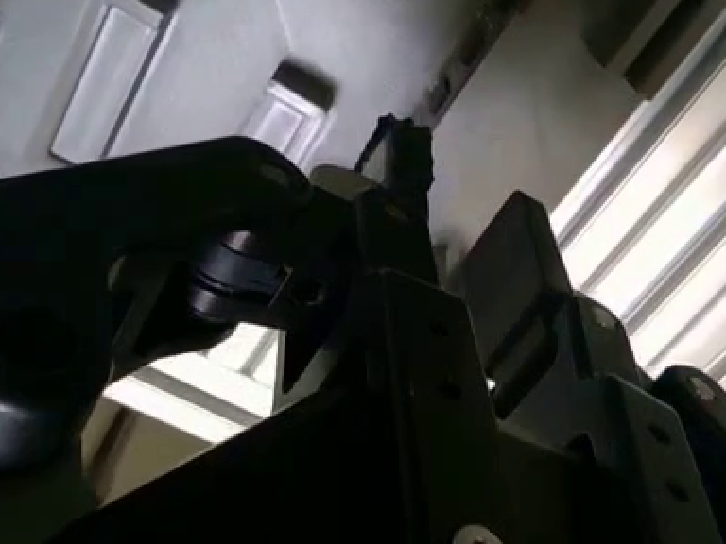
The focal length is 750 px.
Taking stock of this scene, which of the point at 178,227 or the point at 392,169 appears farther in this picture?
the point at 392,169

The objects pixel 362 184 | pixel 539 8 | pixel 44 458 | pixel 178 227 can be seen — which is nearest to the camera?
pixel 44 458

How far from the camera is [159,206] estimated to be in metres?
0.09

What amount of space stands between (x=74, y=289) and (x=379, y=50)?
0.14m

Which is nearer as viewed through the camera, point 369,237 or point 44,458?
point 44,458

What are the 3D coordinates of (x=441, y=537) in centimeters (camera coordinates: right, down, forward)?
(0.7, 2.2, 6.3)

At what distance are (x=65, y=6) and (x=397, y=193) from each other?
0.12 metres

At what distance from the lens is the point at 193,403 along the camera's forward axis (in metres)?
0.28

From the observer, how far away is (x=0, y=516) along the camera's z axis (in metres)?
0.07

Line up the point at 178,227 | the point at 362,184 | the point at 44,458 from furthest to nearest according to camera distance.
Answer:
the point at 362,184
the point at 178,227
the point at 44,458

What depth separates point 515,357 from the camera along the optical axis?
121 millimetres

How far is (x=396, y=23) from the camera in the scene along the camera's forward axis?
192 mm

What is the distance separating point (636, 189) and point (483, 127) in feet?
0.18

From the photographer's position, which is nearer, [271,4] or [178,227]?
[178,227]

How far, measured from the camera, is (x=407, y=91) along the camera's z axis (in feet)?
0.66

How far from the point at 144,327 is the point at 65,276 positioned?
0.060 feet

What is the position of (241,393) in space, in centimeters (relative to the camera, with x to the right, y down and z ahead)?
(-4.3, 4.3, 27.3)

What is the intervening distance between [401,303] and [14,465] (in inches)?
1.73

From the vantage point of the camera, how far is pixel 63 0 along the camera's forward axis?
7.68 inches

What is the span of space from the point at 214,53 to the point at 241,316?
11.6cm

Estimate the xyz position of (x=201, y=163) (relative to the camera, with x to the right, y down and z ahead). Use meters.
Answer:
(-0.021, -0.014, 0.099)

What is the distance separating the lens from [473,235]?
223mm

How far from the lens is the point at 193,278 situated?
0.334 feet
